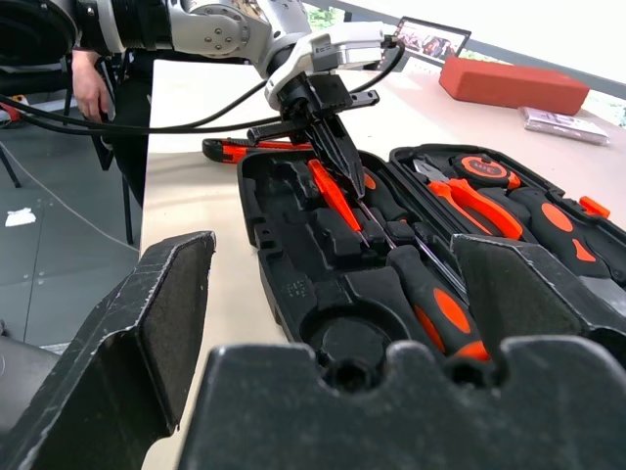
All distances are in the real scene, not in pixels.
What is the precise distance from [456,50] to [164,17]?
91.0cm

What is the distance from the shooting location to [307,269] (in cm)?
25.6

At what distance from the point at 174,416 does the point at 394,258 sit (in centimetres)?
19.9

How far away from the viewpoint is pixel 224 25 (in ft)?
1.018

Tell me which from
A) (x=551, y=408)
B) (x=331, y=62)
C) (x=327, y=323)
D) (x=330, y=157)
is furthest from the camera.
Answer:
(x=330, y=157)

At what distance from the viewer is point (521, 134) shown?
571 mm

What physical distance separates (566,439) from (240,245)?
0.839 feet

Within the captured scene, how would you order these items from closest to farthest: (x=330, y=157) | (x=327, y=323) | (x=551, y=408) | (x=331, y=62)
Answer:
1. (x=551, y=408)
2. (x=327, y=323)
3. (x=331, y=62)
4. (x=330, y=157)

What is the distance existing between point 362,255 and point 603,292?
0.512 feet

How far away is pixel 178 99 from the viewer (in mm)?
516

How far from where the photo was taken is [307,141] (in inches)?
13.92

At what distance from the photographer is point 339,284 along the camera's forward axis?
0.235 metres

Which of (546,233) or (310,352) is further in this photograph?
(546,233)

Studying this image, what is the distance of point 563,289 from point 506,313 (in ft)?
0.054

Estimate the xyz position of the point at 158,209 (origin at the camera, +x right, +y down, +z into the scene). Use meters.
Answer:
(-0.120, -0.018, 0.309)

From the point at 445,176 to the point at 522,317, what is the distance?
306mm

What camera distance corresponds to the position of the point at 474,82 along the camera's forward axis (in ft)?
2.165

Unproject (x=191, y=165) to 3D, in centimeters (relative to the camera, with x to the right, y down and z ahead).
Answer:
(-11.4, -6.3, 37.3)

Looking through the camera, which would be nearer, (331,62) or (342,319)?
(342,319)

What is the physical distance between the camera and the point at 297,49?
27.4 cm

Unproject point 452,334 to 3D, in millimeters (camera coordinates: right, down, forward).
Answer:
(74, 53, 200)

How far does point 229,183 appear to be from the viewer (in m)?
0.352

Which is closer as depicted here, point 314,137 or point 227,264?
point 227,264
